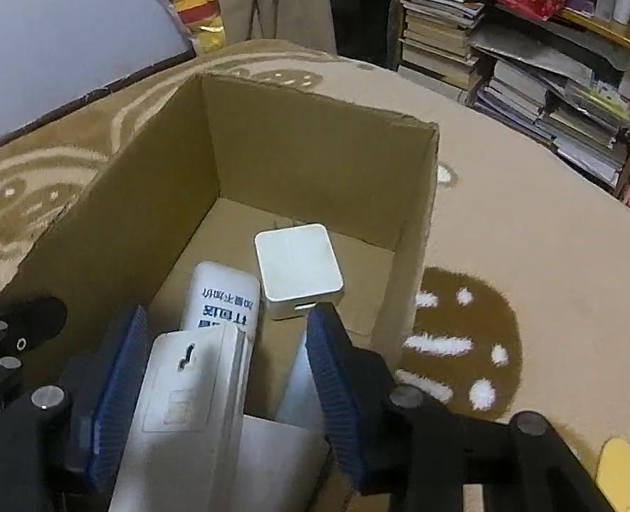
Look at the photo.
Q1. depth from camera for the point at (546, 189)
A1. around 14.0 inches

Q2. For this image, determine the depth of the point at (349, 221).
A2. around 11.3 inches

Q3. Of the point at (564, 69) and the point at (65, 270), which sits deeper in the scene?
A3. the point at (564, 69)

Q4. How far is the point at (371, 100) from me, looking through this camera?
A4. around 16.9 inches

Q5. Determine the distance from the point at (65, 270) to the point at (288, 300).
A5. around 4.7 inches

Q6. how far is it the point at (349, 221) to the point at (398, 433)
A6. around 8.5 inches

